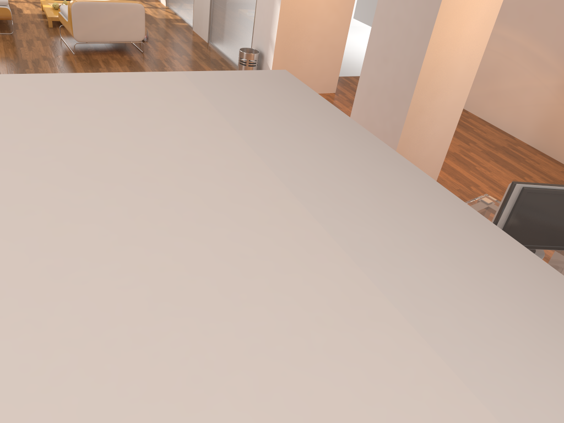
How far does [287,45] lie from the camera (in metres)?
5.77

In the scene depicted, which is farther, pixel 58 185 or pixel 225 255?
pixel 58 185

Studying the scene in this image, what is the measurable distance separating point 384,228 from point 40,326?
0.57 feet

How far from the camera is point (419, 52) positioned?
373 centimetres

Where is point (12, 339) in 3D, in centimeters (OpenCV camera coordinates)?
(-10, 5, 18)

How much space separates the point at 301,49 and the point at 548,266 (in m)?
5.95

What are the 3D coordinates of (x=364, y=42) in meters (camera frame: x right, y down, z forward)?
(2.17, -4.43, 12.78)

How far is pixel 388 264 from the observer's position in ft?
0.80

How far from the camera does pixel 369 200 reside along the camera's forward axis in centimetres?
29

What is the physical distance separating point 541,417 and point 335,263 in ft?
0.34

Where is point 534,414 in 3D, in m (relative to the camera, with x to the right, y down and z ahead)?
(0.09, 0.08, 0.18)

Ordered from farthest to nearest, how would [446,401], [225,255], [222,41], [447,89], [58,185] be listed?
[222,41], [447,89], [58,185], [225,255], [446,401]

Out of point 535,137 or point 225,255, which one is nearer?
point 225,255

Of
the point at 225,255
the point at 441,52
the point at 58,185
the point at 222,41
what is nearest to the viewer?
the point at 225,255

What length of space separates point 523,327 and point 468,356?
38 mm

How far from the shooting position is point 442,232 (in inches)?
10.9

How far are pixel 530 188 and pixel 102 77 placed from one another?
2.27m

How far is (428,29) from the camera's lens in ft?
11.9

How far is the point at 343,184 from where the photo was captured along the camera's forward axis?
1.00 feet

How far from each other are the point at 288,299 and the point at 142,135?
0.55 ft

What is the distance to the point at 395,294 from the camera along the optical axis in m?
0.22

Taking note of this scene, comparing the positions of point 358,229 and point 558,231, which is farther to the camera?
point 558,231

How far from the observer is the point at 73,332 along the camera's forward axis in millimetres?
181
